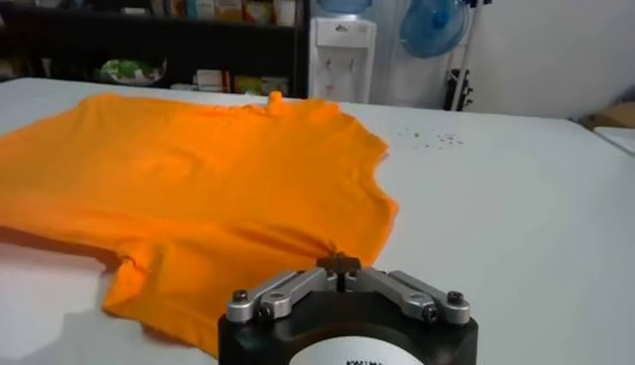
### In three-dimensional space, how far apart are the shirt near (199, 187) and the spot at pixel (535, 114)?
216.2 cm.

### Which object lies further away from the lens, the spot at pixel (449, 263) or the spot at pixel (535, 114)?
The spot at pixel (535, 114).

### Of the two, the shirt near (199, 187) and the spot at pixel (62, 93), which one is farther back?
The spot at pixel (62, 93).

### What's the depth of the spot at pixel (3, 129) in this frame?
49.6 cm.

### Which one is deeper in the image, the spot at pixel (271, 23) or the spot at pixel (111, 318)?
The spot at pixel (271, 23).

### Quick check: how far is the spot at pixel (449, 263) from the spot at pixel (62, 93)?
77.9 cm.

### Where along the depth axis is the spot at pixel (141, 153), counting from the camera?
44.4 cm.

